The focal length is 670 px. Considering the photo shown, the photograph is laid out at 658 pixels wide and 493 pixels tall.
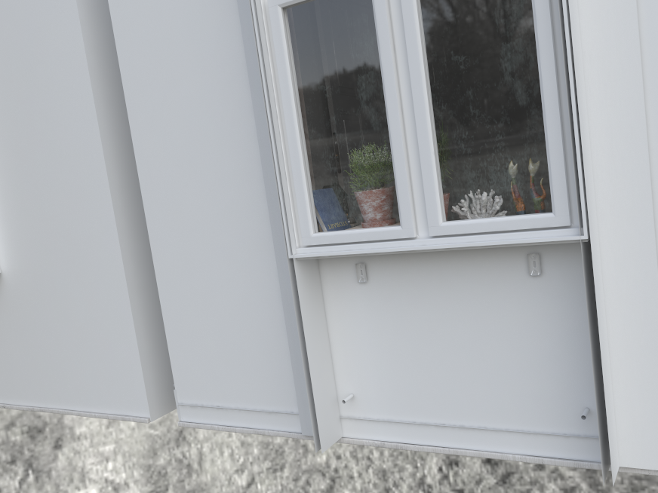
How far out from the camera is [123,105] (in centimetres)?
335

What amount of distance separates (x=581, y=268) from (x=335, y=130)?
3.20 feet

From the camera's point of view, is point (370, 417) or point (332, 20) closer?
point (332, 20)

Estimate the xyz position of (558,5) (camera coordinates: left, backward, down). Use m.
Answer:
(-0.66, -1.94, -0.70)

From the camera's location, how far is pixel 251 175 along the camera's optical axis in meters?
2.80

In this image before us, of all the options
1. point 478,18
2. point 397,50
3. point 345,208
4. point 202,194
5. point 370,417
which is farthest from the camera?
point 202,194

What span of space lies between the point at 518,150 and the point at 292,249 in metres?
0.91

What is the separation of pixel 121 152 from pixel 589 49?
7.30ft

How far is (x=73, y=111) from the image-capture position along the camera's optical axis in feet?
10.7

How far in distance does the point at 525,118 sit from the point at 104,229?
213 centimetres

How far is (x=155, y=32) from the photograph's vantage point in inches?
116

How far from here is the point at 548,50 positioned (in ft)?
6.58

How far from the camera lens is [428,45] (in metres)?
2.21

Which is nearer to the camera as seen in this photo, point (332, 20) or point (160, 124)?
point (332, 20)

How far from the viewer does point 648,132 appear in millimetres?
2030

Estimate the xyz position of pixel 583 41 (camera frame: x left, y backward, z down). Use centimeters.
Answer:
(-78, -205, -63)

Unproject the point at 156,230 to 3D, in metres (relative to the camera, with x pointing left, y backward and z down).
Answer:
(0.81, -3.13, -0.08)

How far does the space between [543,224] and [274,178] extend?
1.11 metres

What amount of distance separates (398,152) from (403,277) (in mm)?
495

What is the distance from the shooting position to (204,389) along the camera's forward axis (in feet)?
10.3

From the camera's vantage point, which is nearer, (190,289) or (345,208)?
(345,208)

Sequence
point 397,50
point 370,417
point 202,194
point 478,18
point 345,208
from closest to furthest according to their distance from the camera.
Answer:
1. point 478,18
2. point 397,50
3. point 345,208
4. point 370,417
5. point 202,194

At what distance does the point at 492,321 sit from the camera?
238 centimetres
